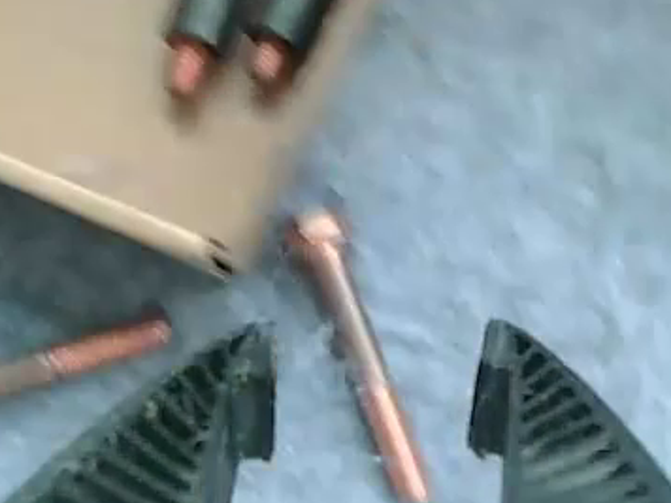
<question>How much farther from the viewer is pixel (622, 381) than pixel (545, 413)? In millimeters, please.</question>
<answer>approximately 100 millimeters</answer>
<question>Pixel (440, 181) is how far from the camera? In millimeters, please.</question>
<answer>approximately 217 millimeters</answer>
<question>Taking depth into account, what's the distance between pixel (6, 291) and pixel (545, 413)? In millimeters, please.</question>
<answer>approximately 152 millimeters</answer>
